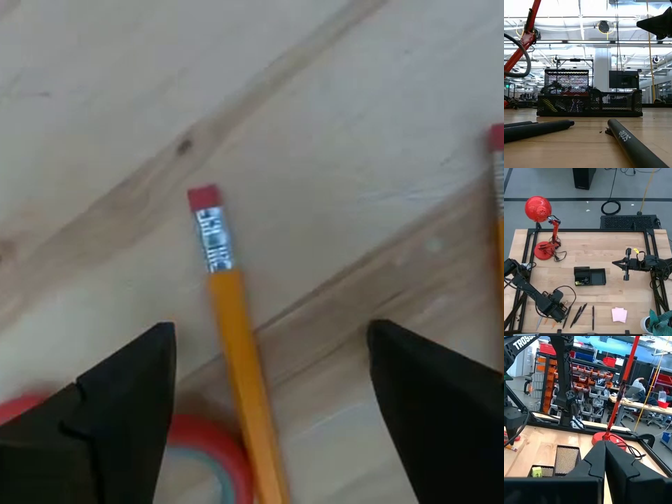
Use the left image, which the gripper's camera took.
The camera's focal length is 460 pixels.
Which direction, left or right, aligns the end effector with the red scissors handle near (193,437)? That's left.
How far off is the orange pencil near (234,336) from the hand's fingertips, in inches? The orange pencil near (234,336) is 0.3 inches away.
